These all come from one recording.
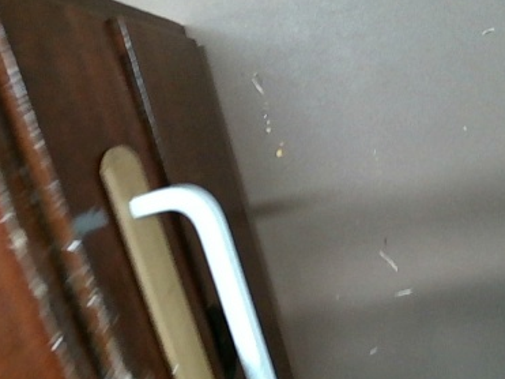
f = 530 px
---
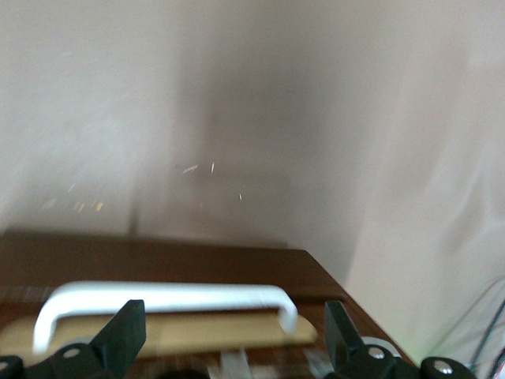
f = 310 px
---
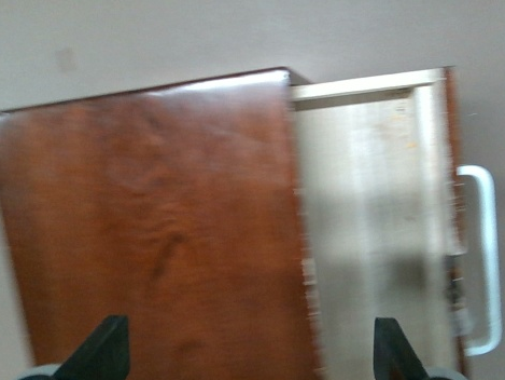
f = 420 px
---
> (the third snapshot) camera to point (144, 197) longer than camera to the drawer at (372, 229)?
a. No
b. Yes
a. No
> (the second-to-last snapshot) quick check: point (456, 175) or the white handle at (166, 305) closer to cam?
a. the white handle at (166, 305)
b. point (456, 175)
a. the white handle at (166, 305)
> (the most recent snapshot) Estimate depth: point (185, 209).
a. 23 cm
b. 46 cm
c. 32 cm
c. 32 cm
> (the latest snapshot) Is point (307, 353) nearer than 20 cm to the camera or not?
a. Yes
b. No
b. No
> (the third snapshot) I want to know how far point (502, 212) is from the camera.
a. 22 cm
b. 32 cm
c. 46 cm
c. 46 cm
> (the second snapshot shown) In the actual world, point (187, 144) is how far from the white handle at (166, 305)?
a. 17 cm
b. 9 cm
a. 17 cm
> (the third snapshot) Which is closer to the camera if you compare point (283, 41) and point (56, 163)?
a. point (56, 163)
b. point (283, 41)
a. point (56, 163)
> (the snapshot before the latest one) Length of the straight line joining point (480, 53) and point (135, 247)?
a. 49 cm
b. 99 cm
a. 49 cm
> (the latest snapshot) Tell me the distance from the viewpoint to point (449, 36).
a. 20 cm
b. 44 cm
b. 44 cm
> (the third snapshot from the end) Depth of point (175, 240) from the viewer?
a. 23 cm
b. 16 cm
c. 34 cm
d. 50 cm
a. 23 cm
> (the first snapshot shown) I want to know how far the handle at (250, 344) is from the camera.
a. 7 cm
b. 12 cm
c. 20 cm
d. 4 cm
c. 20 cm
